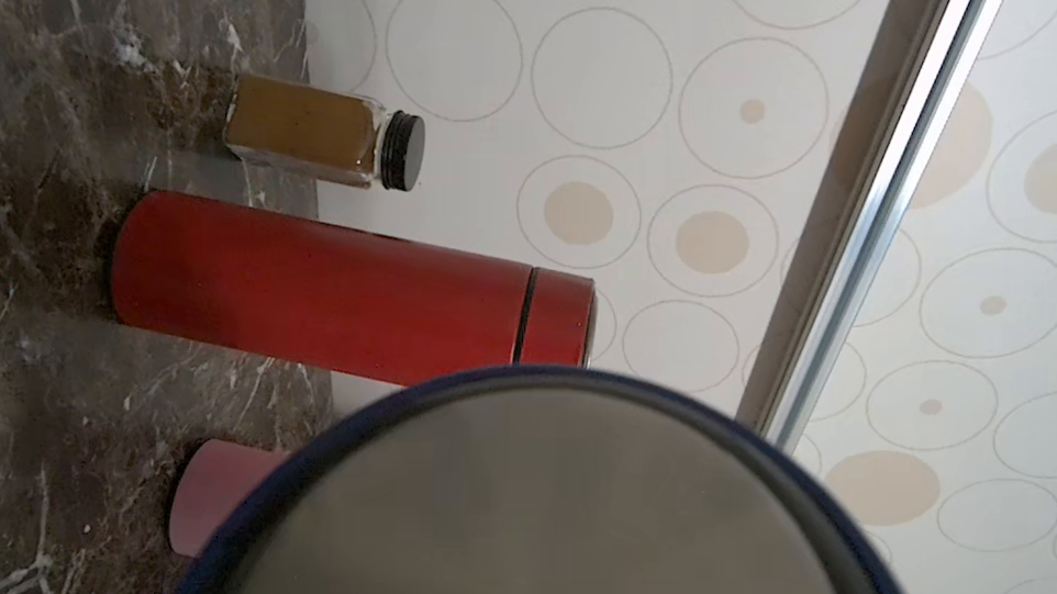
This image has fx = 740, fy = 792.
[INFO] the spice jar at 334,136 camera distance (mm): 414
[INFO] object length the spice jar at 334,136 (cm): 11.2
